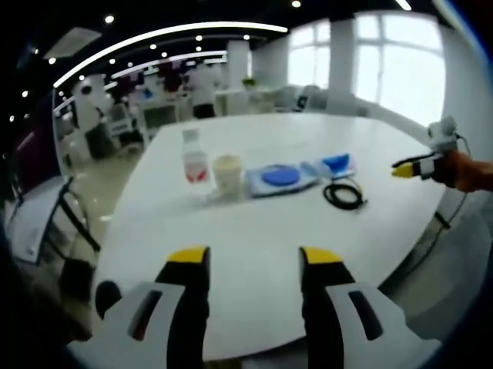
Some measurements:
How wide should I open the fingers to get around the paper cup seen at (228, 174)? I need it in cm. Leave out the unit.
6.3
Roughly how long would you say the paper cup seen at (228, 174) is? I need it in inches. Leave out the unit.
4.1
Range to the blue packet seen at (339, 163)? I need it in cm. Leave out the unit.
48.0
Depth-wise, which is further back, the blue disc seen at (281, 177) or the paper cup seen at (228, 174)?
blue disc
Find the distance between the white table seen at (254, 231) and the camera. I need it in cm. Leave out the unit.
30.7
